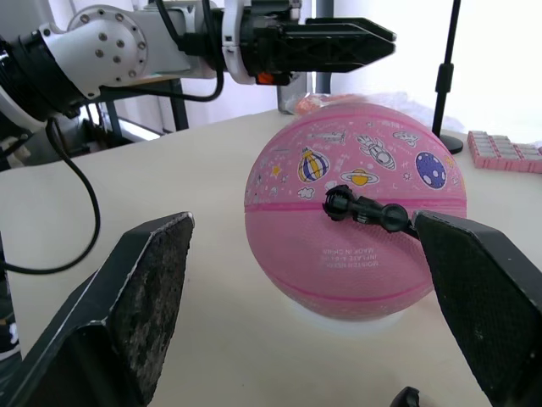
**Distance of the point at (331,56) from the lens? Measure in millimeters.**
227 mm

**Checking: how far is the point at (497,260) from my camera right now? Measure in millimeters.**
66 mm

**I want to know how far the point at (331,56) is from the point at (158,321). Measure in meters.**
0.212 m

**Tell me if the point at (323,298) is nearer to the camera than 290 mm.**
yes

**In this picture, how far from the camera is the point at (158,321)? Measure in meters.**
0.072 m

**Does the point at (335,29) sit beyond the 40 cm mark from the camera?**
no

